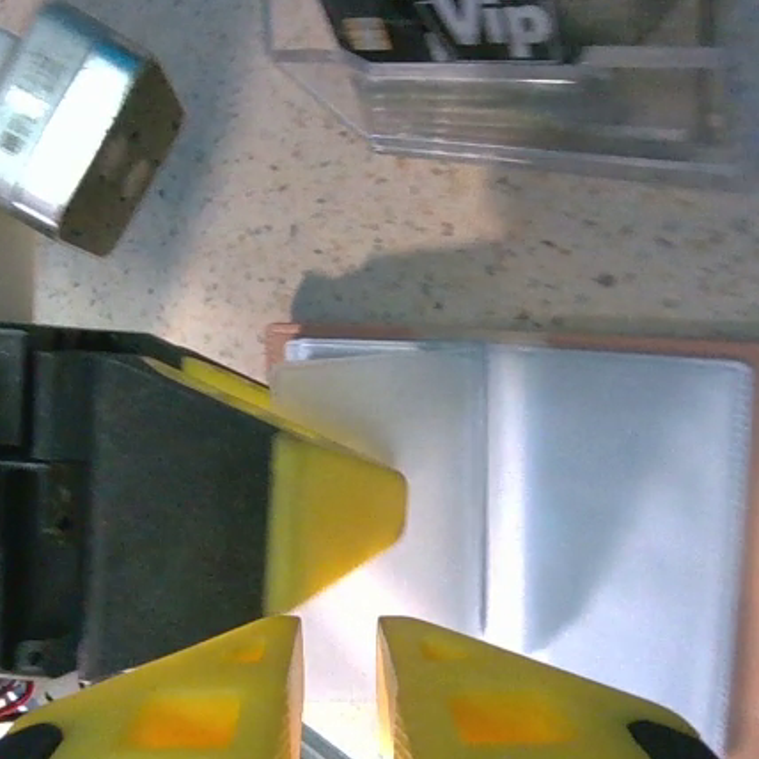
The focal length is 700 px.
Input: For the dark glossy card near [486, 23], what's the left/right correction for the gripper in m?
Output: right 0.031 m
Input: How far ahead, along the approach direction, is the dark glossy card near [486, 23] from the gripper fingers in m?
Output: 0.094 m
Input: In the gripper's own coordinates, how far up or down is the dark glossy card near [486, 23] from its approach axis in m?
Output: up 0.078 m
